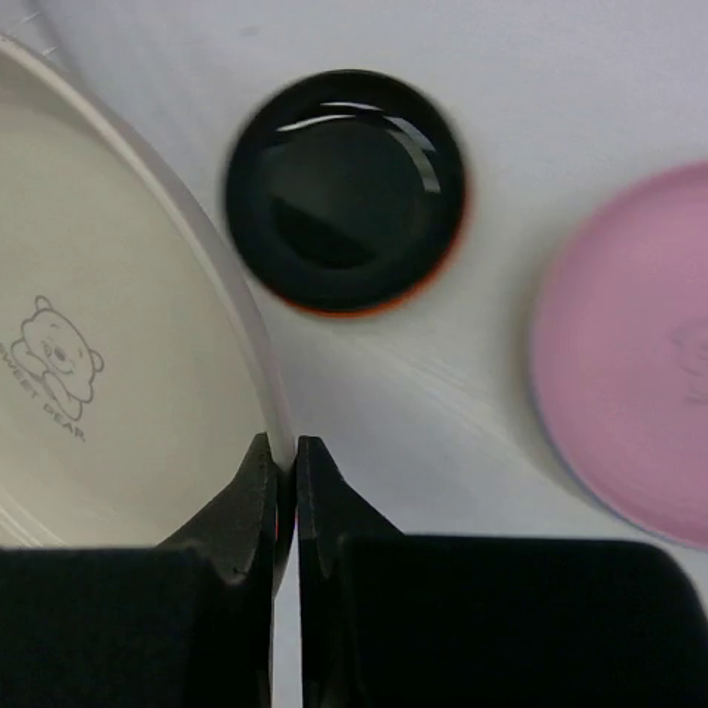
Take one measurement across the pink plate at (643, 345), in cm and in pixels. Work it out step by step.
Actual size ≈ 18.2 cm
Edges: (643, 183), (643, 527)
Size in the image = 527 - 183 = 344 px
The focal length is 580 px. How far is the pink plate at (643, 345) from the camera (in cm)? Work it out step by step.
Depth = focal length * actual size / size in the image = 580 * 18.2 / 344 = 30.7 cm
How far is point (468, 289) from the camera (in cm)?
36.0
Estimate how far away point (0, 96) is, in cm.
14.8
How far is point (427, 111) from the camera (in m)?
0.345
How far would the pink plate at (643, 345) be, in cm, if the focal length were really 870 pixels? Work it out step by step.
Depth = focal length * actual size / size in the image = 870 * 18.2 / 344 = 46.0 cm
